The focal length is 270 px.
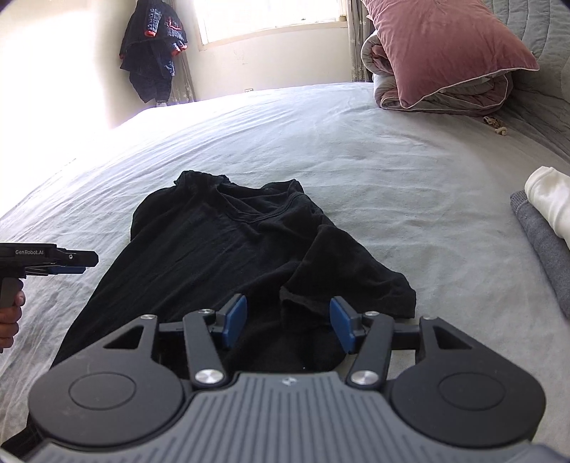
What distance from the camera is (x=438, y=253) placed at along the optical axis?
0.249 metres

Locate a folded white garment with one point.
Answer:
(549, 199)

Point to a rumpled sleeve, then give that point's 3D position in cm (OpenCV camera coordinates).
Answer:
[356, 281], at (5.8, 3.7, 21.5)

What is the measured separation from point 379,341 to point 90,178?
893mm

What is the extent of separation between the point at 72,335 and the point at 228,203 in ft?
0.901

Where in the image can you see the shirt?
(221, 256)

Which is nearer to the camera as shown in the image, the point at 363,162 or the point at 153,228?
the point at 153,228

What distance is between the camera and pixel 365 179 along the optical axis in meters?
0.382

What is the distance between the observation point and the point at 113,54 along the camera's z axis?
160.1cm

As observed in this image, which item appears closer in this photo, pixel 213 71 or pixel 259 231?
pixel 259 231

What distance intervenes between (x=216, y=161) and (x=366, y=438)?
554 millimetres

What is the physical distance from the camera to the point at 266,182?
16.51 inches

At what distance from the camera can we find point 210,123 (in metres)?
0.842

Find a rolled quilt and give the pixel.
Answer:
[445, 95]

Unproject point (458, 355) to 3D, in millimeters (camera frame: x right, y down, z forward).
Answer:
(46, 32, 55)

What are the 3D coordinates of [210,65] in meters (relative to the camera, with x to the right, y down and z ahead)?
(-0.767, -1.686, 2.145)

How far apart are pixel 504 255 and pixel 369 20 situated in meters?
2.254

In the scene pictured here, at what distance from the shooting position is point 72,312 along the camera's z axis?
246mm

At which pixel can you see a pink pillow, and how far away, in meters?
(442, 46), 0.423 meters

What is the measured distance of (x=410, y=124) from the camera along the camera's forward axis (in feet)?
1.886

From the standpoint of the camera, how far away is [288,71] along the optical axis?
2091 mm

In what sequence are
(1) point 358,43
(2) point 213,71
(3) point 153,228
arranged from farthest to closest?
(2) point 213,71 → (1) point 358,43 → (3) point 153,228
